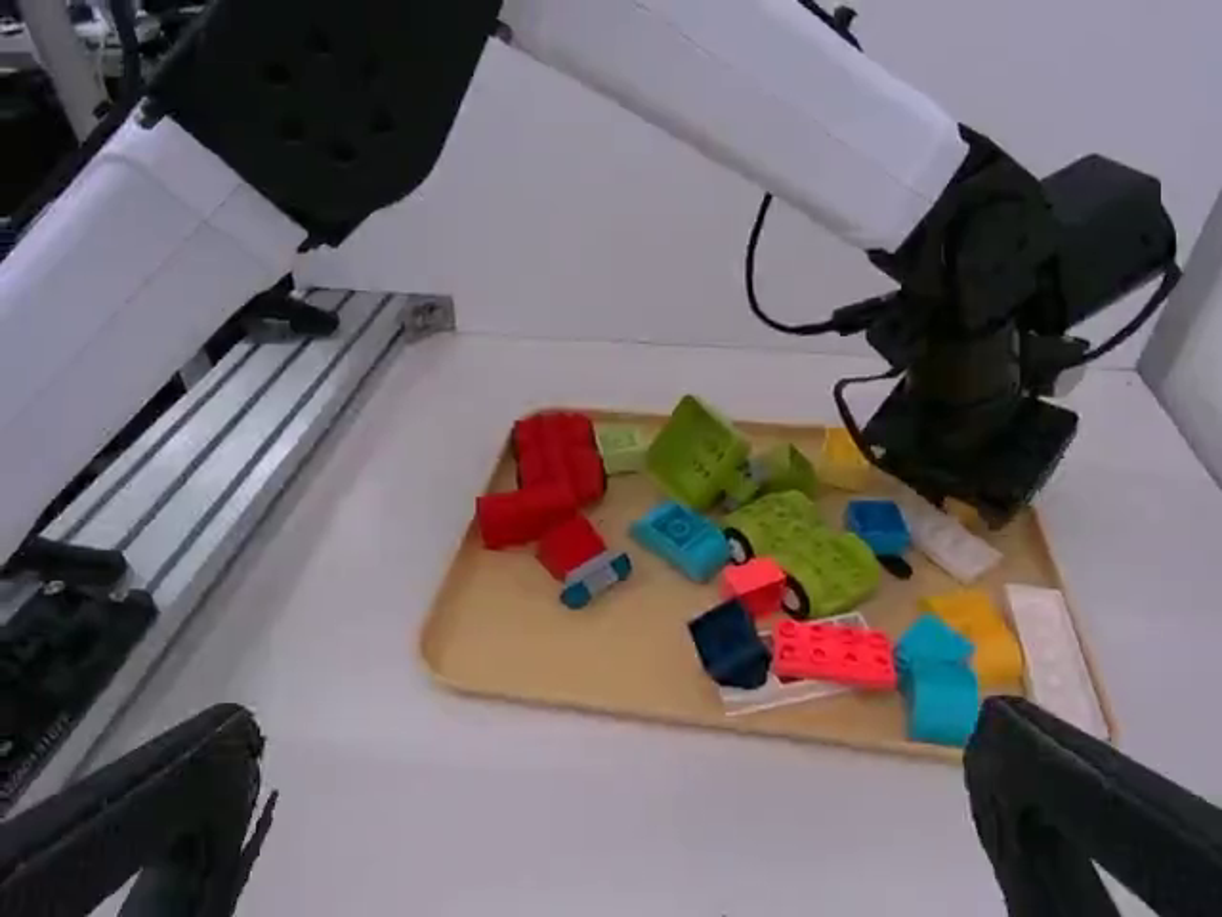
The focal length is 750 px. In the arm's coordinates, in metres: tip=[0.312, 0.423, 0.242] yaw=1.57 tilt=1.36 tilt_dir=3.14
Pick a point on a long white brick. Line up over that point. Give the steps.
Long white brick: pixel (1058, 660)
Going straight down, the gripper lands: below the image
Gap right in the image ~ 0.244 m
Gap up in the image ~ 0.205 m
Image right, in the arm's axes = (cos(yaw), sin(yaw)) = (cos(1.57), sin(1.57)) = (0.001, 1.000)
Image up, in the arm's axes = (-sin(yaw), cos(yaw)) = (-1.000, 0.001)
Move = gap right * image right + gap up * image up = 0.244 * (0.001, 1.000) + 0.205 * (-1.000, 0.001) = (-0.205, 0.244) m
New position = tip + move = (0.312, 0.423) + (-0.205, 0.244) = (0.107, 0.667) m
Distance to move = sqrt((-0.205)**2 + 0.244**2) = 0.319 m
Lined up to begin with (within 0.02 m)? 0.319 >= 0.02, so no
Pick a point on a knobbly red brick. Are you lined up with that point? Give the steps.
Knobbly red brick: pixel (831, 652)
Going straight down, the gripper lands: below the image
Gap right in the image ~ 0.115 m
Gap up in the image ~ 0.203 m
Image right, in the arm's axes = (cos(yaw), sin(yaw)) = (cos(1.57), sin(1.57)) = (0.001, 1.000)
Image up, in the arm's axes = (-sin(yaw), cos(yaw)) = (-1.000, 0.001)
Move = gap right * image right + gap up * image up = 0.115 * (0.001, 1.000) + 0.203 * (-1.000, 0.001) = (-0.203, 0.115) m
New position = tip + move = (0.312, 0.423) + (-0.203, 0.115) = (0.109, 0.538) m
Distance to move = sqrt((-0.203)**2 + 0.115**2) = 0.233 m
Lined up (within 0.02 m)? 0.233 >= 0.02, so no
